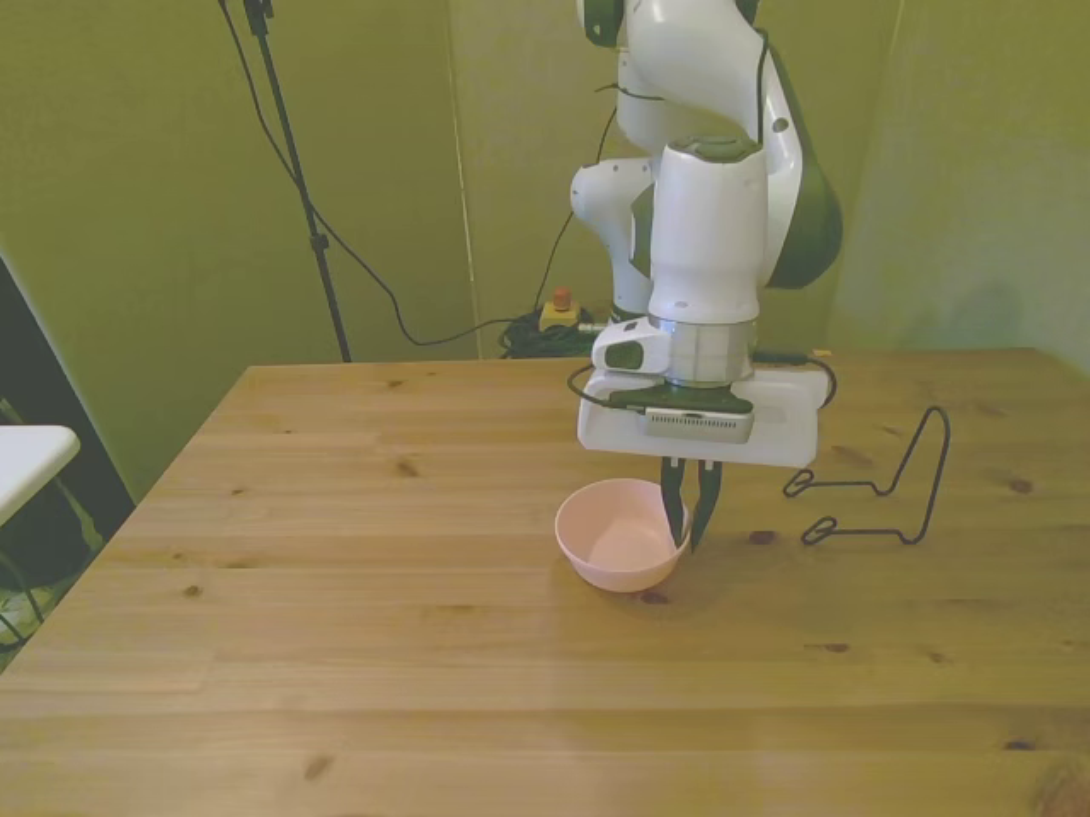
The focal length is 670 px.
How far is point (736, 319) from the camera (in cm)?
50.3
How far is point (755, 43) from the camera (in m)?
0.62
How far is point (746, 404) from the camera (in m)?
0.54
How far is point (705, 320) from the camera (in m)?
0.50
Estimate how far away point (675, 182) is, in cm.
48.0
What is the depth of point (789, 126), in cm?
59.8
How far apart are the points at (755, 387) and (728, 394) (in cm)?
2.2
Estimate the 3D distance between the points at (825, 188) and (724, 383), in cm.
19.0
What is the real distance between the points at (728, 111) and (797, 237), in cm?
18.9
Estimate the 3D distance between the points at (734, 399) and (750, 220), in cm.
14.2
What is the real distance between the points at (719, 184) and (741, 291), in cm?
8.0
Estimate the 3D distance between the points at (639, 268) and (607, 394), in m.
0.11
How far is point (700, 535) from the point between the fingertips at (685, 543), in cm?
2.4
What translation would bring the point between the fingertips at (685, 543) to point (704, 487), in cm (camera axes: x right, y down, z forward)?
0.9, -5.6, -3.7
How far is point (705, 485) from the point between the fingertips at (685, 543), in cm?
7.0
